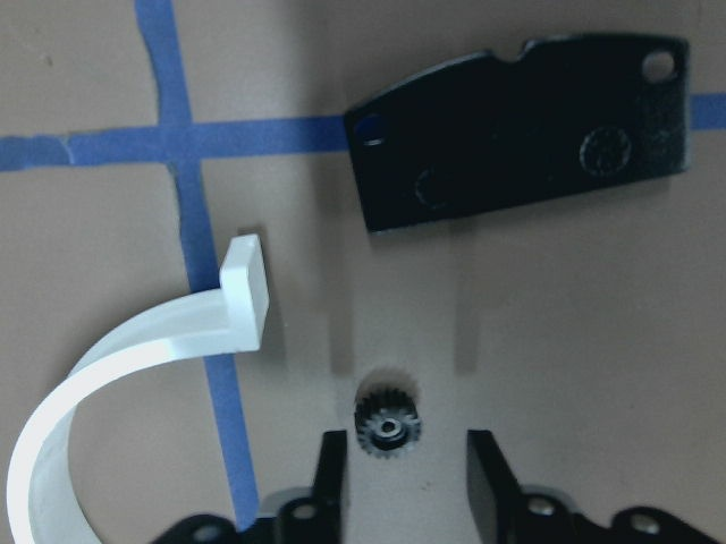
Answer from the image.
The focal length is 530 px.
From the wrist camera's view, which side of the white arc strip faces toward the gripper: left or right?
A: right
B: left
A
From the wrist camera's view, if the gripper slides right, is it moving toward or away from the white arc strip?
A: away from
B: toward
A
